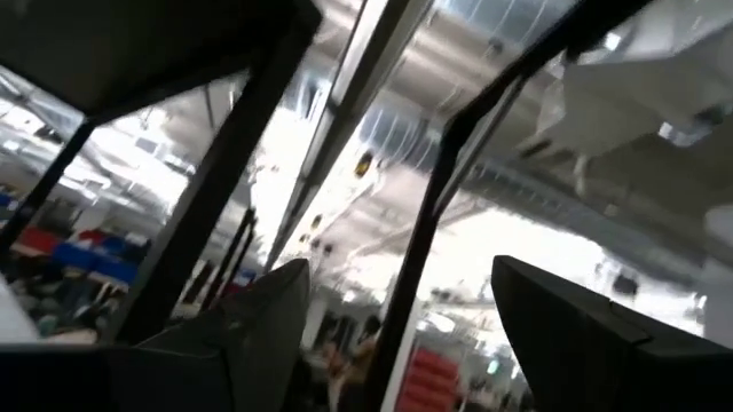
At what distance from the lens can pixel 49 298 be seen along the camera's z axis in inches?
131.79

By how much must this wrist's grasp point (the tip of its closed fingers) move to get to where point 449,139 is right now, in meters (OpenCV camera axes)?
(0.182, -0.186, 0.775)

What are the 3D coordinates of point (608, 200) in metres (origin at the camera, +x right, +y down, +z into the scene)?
(1.735, -0.060, 2.660)

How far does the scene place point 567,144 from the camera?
2.302 m

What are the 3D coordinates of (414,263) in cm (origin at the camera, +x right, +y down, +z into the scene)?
(8.8, 10.7, 72.7)

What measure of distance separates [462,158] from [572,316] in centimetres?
76.9

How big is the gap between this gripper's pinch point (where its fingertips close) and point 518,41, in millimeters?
1854

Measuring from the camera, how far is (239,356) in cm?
5.9

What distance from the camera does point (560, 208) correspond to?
306.8cm

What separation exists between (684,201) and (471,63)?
73.71 inches

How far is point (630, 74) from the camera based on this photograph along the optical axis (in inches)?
65.23

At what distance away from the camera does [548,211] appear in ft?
10.114

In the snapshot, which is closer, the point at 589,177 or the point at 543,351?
the point at 543,351

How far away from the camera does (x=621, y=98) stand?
1.813 metres

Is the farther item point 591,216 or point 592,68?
point 591,216

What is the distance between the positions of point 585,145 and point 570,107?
398 mm

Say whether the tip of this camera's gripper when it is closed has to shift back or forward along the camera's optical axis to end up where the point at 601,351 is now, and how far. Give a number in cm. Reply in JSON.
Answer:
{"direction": "back", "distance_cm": 4.6}

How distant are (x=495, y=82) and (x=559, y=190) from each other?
102.69 inches

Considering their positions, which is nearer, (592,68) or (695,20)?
(695,20)

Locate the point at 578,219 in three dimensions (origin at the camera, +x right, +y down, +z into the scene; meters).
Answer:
(1.773, 0.084, 3.111)

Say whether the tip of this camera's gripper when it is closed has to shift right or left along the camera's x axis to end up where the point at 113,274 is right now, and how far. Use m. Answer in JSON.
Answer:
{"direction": "left", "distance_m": 2.417}

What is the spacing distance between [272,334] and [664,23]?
210.0 centimetres

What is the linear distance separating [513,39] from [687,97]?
0.847m

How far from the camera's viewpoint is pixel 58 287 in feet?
11.106

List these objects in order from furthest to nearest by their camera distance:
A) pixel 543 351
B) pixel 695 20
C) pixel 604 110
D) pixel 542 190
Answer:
pixel 542 190, pixel 604 110, pixel 695 20, pixel 543 351

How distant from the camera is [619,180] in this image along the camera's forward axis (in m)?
2.562

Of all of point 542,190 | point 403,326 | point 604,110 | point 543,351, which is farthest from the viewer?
point 542,190
